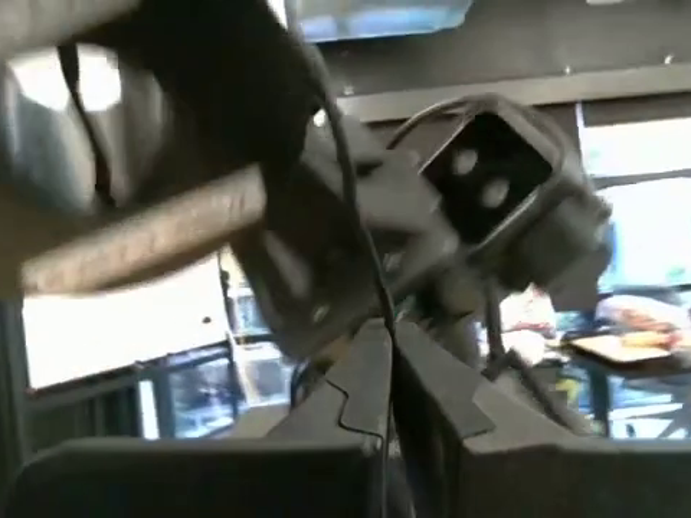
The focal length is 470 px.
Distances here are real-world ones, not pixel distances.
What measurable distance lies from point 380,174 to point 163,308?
285.1 cm

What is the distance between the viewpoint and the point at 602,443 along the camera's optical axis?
1.38 inches

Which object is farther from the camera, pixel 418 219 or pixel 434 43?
pixel 434 43

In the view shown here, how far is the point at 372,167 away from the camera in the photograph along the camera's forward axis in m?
0.131

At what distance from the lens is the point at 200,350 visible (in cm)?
292.2

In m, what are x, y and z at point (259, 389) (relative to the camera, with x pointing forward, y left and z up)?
(3.145, 0.580, -0.882)

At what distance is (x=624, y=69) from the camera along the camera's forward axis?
128.86 inches

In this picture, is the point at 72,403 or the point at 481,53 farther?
the point at 481,53

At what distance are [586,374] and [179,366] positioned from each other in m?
2.310

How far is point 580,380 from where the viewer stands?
2.500 m

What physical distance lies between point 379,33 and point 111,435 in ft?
9.459

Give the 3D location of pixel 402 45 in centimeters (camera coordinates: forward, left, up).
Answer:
(310.7, -38.1, 143.3)

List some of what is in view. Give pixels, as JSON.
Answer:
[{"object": "cord", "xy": [379, 275]}]

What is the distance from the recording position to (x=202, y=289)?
2942mm

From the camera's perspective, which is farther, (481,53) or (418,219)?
(481,53)

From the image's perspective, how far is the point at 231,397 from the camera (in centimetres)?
310.2

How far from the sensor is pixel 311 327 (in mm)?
131

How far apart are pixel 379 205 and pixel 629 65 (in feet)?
13.067
